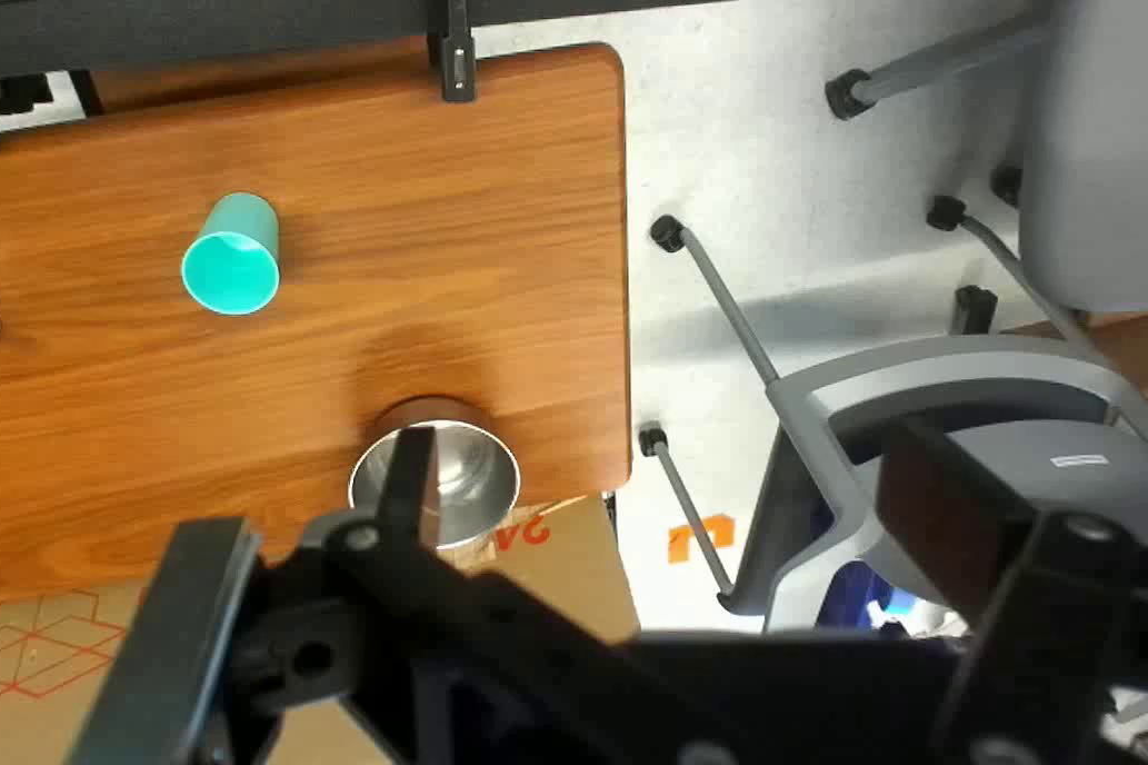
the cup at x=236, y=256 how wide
2 inches.
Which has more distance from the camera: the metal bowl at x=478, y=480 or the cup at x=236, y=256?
The metal bowl.
